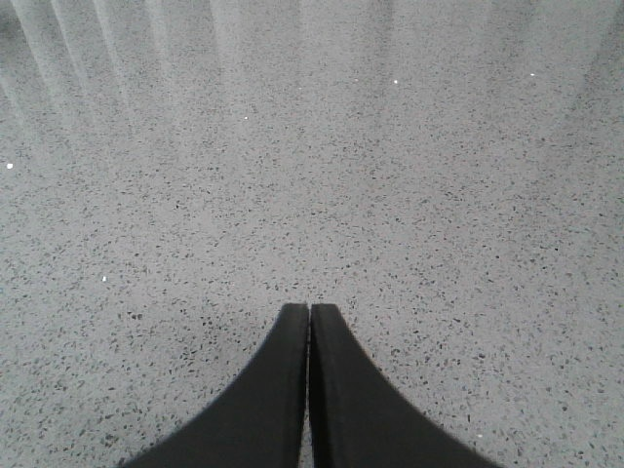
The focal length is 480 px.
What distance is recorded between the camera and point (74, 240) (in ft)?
1.064

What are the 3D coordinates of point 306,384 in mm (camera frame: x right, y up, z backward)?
(0, -37, -110)

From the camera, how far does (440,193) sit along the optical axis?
1.156ft

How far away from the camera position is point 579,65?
476 millimetres

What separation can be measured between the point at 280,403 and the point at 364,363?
19 mm

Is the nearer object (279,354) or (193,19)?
(279,354)

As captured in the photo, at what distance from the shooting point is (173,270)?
1.002 ft

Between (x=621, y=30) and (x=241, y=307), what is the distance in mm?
520

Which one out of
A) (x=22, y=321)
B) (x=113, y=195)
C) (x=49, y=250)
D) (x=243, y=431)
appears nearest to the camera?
(x=243, y=431)

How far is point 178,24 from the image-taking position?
54.8 centimetres

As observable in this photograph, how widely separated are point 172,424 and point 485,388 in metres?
0.158

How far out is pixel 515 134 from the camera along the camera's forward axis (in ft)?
1.317

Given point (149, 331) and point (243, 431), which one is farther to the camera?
point (149, 331)

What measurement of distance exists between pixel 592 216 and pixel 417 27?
302 mm

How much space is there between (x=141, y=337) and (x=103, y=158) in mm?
176

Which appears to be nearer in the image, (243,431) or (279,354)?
(243,431)

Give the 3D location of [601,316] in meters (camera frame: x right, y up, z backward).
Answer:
(0.168, -0.054, -0.278)

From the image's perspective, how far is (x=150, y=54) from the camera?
502mm

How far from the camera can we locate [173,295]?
29.1 cm

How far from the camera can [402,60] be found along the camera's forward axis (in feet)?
1.599

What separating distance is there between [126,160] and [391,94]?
24.1 cm

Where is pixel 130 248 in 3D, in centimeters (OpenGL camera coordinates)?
(-11.8, -1.7, -31.9)

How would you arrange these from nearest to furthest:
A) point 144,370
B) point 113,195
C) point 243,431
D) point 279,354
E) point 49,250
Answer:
point 243,431 < point 279,354 < point 144,370 < point 49,250 < point 113,195
